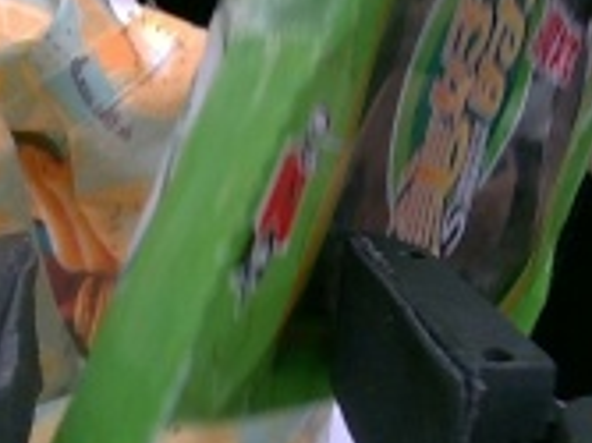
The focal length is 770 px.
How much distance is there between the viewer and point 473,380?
0.075 meters

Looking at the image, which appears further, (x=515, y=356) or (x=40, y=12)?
(x=40, y=12)

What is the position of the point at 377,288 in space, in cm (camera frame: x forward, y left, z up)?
(9.3, -0.9, -0.8)

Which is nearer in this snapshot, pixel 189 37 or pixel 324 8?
pixel 324 8

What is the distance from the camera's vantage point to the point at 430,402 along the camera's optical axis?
0.080 m

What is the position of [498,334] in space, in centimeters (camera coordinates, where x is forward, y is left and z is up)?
(8.1, -1.9, -1.1)

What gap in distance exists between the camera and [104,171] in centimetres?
21.0

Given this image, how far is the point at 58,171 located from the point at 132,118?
0.084 ft

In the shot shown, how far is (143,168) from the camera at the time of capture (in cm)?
21.5

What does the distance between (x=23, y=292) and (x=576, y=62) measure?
126 millimetres

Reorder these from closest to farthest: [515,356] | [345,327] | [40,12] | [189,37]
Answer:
[515,356] < [345,327] < [40,12] < [189,37]

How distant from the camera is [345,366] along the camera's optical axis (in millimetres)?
100

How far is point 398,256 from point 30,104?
133 millimetres

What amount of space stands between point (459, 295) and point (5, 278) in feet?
0.167

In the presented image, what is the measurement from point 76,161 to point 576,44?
0.397ft

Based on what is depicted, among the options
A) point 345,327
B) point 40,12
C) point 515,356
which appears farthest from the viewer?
point 40,12

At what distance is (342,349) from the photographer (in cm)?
10.1

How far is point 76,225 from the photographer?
21.3 cm

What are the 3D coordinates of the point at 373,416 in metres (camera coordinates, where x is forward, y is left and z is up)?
(0.092, -0.008, -0.023)

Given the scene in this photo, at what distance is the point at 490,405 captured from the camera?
75 millimetres

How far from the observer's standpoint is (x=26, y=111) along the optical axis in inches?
7.77
